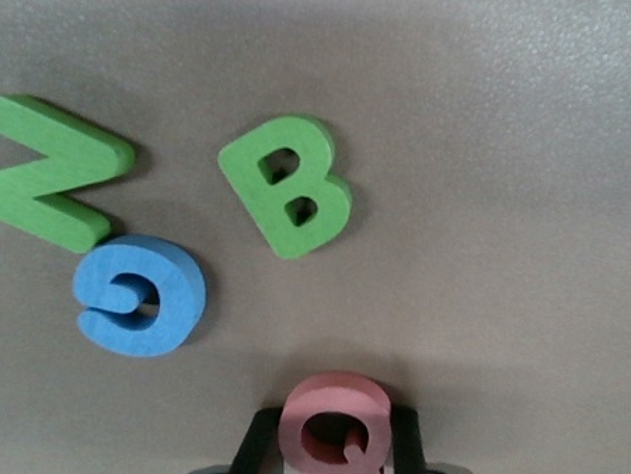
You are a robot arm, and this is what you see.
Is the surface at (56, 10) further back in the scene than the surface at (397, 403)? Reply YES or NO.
NO

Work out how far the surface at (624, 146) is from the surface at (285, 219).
Looks like 3.3 in.

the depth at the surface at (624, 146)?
4.8 in, roughly.

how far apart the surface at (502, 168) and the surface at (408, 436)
Straight line: 2.8 in.

